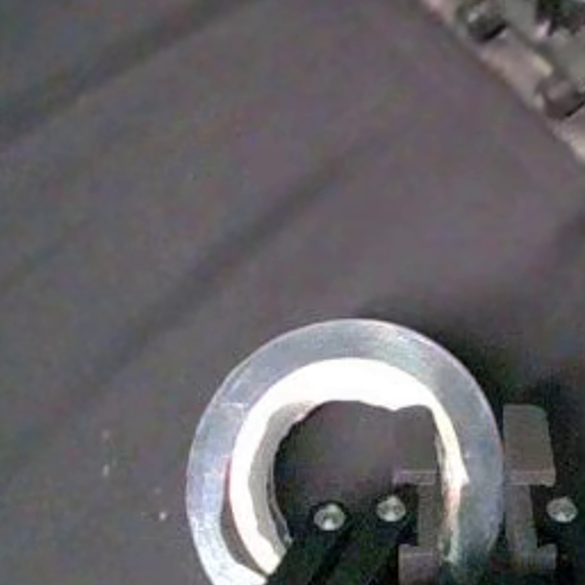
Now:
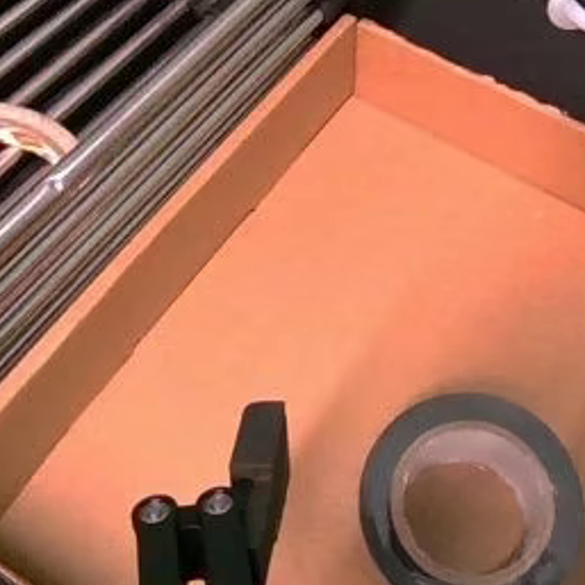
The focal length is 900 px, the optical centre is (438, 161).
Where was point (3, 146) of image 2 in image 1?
out of view
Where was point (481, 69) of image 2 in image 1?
out of view
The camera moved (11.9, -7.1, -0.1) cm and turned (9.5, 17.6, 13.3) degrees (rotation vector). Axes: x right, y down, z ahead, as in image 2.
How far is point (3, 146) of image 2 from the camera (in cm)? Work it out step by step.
Same point in image 1: out of view, so can't triangulate
Depth by eye: about 31.4 cm
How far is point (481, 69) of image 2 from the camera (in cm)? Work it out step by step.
Same point in image 1: out of view, so can't triangulate
Depth by eye: about 36.4 cm
